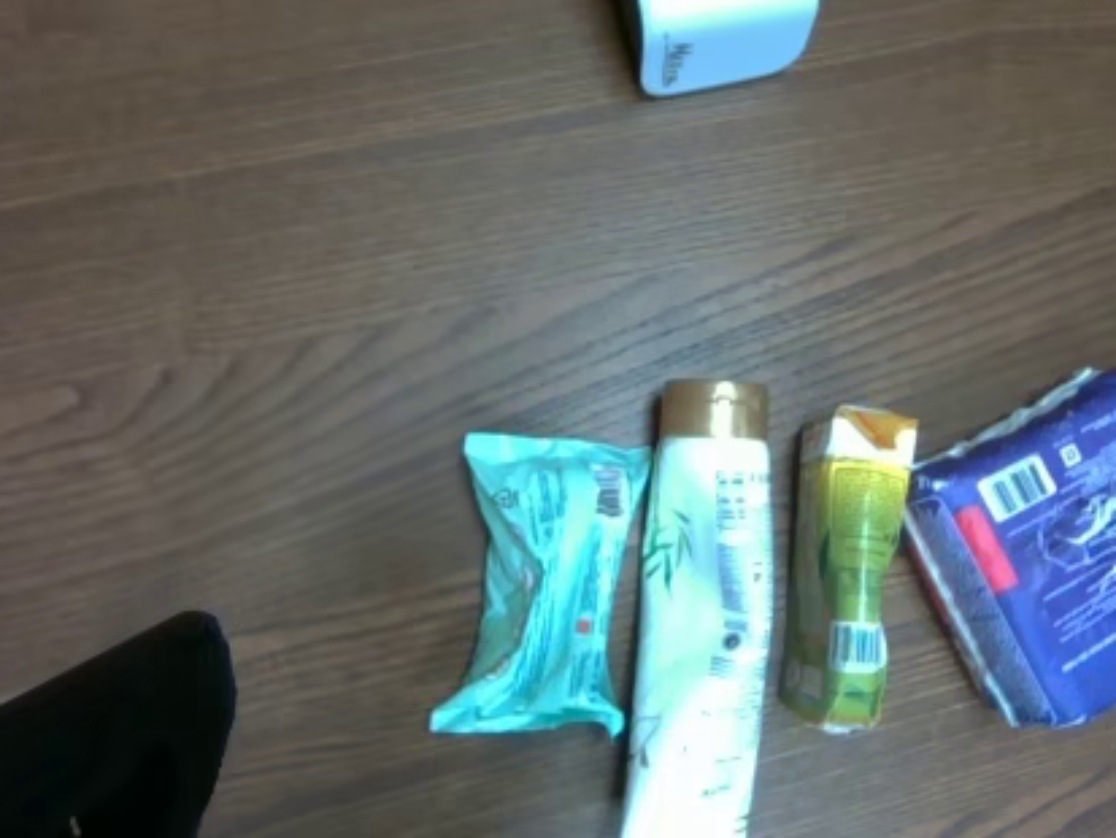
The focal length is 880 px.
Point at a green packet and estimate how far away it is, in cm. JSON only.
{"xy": [555, 485], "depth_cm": 38.5}
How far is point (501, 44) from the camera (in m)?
0.452
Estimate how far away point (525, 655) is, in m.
0.362
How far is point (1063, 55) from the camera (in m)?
0.501
